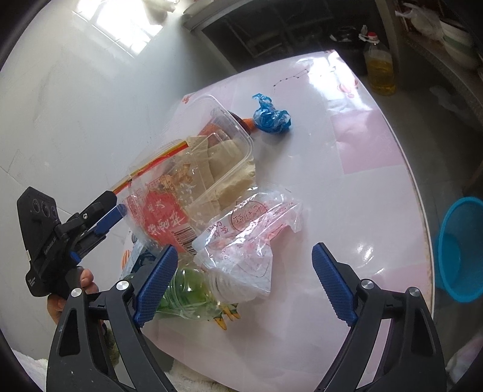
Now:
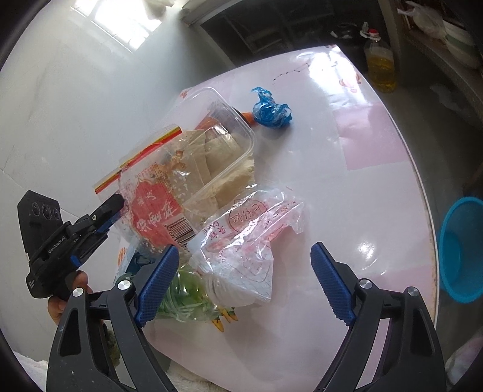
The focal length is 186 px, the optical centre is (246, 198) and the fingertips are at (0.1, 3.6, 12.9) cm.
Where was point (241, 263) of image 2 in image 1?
[243, 259]
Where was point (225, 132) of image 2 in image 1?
[226, 138]
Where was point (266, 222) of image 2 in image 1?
[265, 222]
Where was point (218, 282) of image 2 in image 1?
[221, 278]
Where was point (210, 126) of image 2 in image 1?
[213, 132]
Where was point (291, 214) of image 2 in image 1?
[290, 214]
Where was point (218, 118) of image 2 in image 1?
[219, 124]
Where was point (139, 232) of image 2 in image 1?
[150, 235]
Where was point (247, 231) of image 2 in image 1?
[248, 231]
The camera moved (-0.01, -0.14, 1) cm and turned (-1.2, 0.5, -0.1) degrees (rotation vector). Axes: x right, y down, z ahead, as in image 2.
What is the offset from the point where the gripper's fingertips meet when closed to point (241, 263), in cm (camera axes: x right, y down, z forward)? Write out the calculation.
Same point in image 1: (243, 259)
Lens distortion: small
Corrected for the turn = (243, 259) rotated by (1.2, -0.5, 0.1) degrees = (241, 255)
Disparity in y = 255 - 263 = -8 px, too small to triangulate
Estimated depth ≈ 13.7 cm
Right of the camera ≈ -0.3 cm
Down from the camera ≈ 5.0 cm
From the fingertips = (right, down, depth) - fingertips = (-0.3, 5.0, 13.7) - (0.1, 3.6, 12.9) = (-0.4, 1.4, 0.8) cm
Between the fingers? maybe
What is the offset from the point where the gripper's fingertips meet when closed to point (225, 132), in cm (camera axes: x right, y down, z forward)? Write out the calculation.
Same point in image 1: (226, 138)
Lens distortion: small
Corrected for the turn = (226, 138) rotated by (1.2, -0.5, 0.1) degrees = (224, 134)
Disparity in y = 134 - 132 = 2 px, too small to triangulate
Estimated depth ≈ 22.9 cm
Right of the camera ≈ -2.7 cm
Down from the camera ≈ -8.5 cm
From the fingertips = (right, down, depth) - fingertips = (-2.7, -8.5, 22.9) - (0.1, 3.6, 12.9) = (-2.8, -12.1, 10.0) cm
Between the fingers? no
